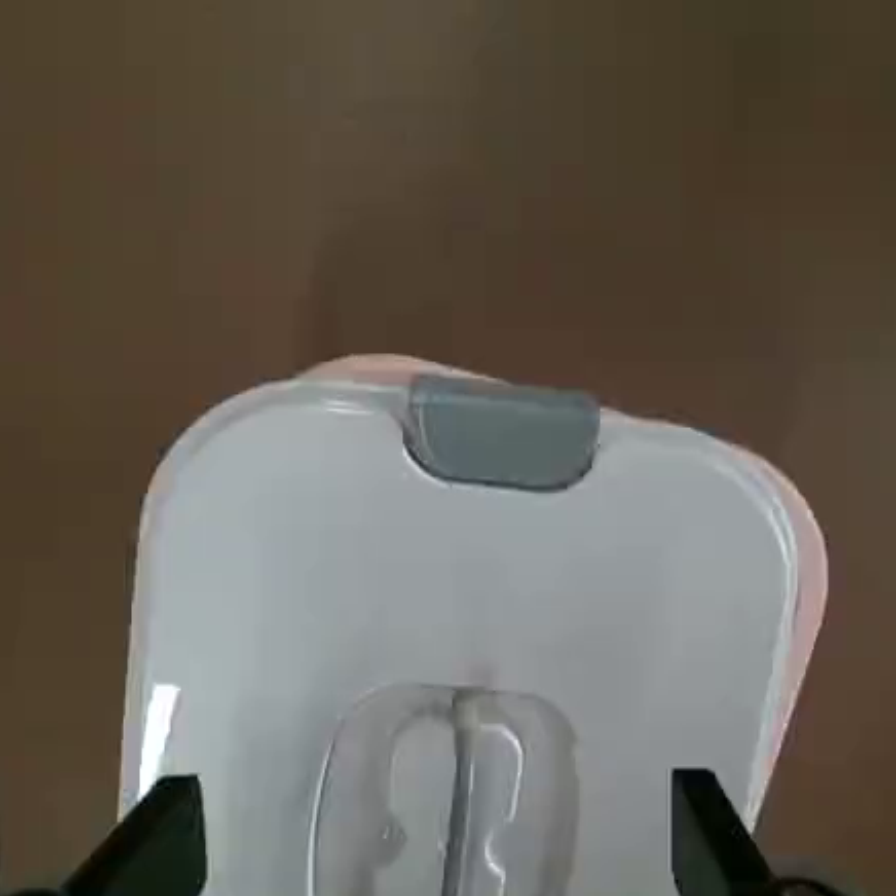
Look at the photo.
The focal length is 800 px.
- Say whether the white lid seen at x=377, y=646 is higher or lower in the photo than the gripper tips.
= higher
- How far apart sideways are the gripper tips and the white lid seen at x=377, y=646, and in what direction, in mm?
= left by 32
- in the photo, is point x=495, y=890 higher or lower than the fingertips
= lower
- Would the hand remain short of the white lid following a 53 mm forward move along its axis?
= yes
